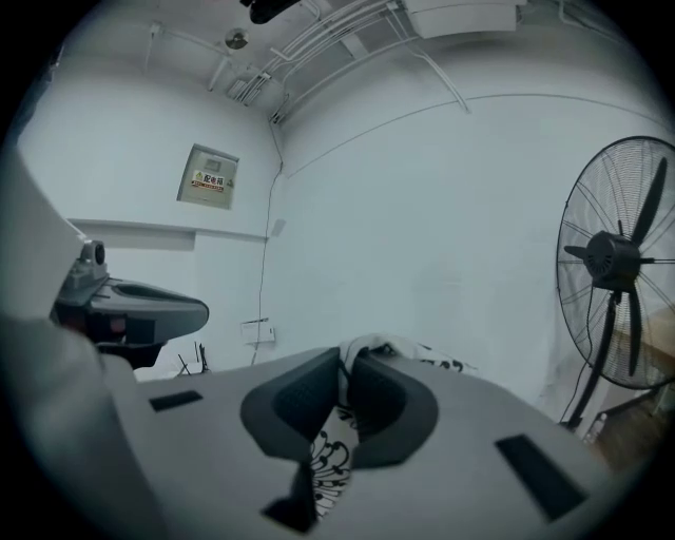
point (300, 235) distance from viewpoint: 1.43 m.
3D distance between point (289, 333) and point (296, 336): 0.11 m.
point (350, 186) depth estimate: 1.13 m.
distant one of point (347, 334), point (317, 140): Point (317, 140).
